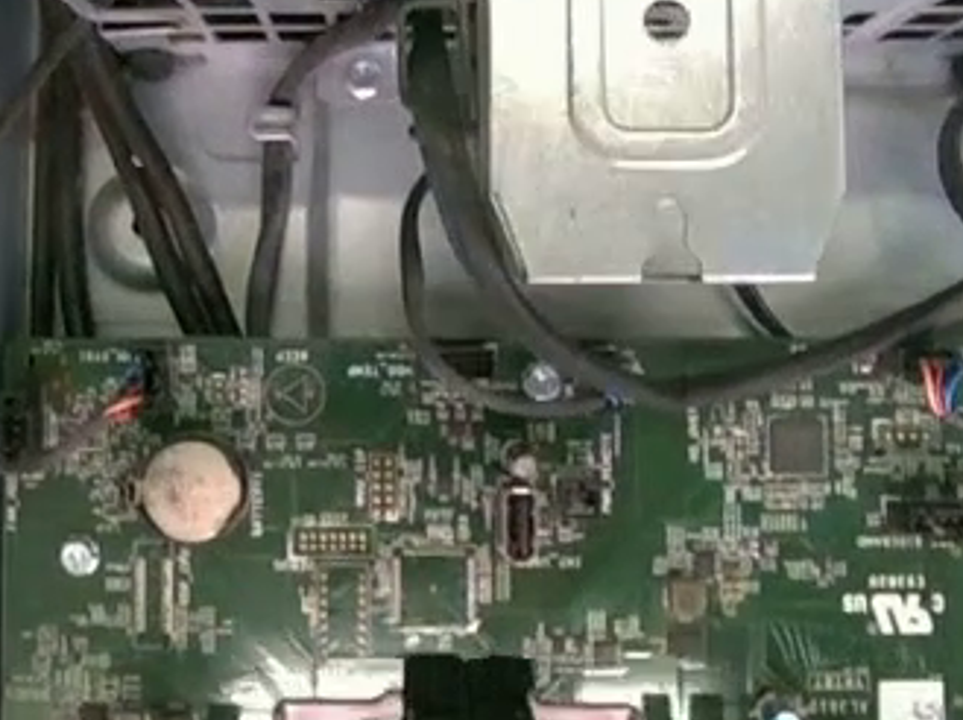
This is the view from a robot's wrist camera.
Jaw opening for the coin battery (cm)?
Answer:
2.2 cm.
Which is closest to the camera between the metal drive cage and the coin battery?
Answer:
The metal drive cage.
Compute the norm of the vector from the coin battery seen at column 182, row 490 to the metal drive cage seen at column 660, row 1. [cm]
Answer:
13.4 cm.
